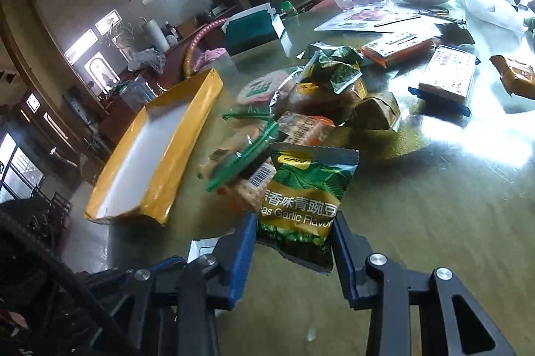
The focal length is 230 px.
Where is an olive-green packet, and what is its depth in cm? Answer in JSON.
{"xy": [308, 185], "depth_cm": 11.5}
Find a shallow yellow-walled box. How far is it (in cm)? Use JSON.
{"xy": [140, 177], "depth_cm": 31.9}
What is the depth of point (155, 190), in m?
0.221
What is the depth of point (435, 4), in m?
0.366
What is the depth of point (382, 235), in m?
0.169
